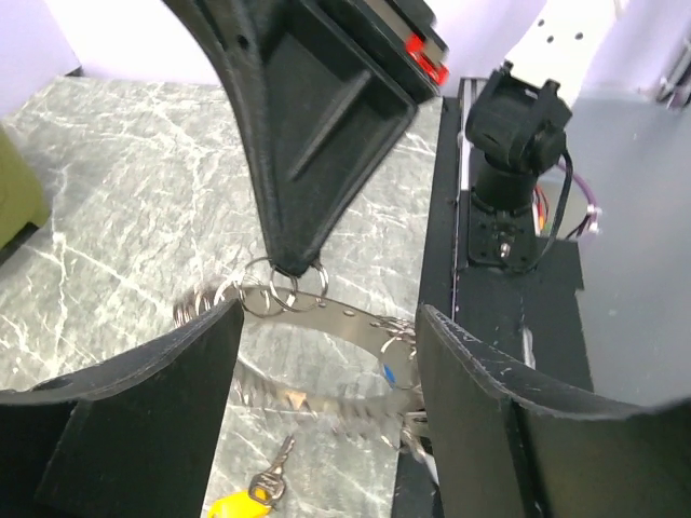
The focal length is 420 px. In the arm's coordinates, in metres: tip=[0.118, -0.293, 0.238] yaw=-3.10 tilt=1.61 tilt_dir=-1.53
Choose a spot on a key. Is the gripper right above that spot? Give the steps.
Key: at (255, 502)
Going straight down, the gripper lands at: (358, 482)
Error right in the picture ≈ -0.076 m
Error up in the picture ≈ -0.014 m
Picture right, in the arm's axes = (cos(yaw), sin(yaw)) = (cos(-3.10), sin(-3.10)) = (-0.999, -0.042)
Picture up, in the arm's axes = (-sin(yaw), cos(yaw)) = (0.042, -0.999)
Move = error right × picture right + error up × picture up = -0.076 × (-0.999, -0.042) + (-0.014) × (0.042, -0.999) = (0.075, 0.017) m
New position = tip + move = (0.118, -0.293) + (0.075, 0.017) = (0.193, -0.276) m
Distance to move = √(0.075² + 0.017²) = 0.077 m
Lined up (within 0.02 m)? 0.077 ≥ 0.02, so no
